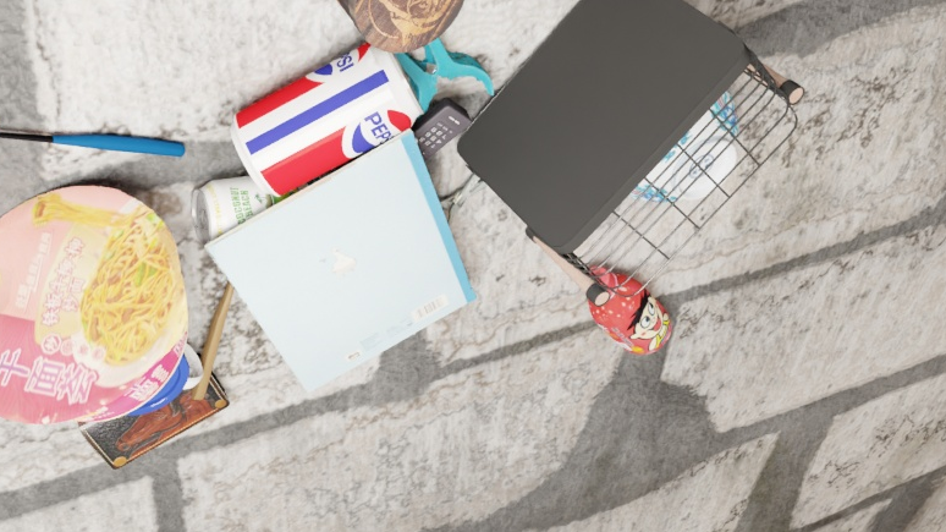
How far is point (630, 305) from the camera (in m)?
1.134
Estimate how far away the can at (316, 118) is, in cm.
83.4
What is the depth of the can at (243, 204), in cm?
88.6
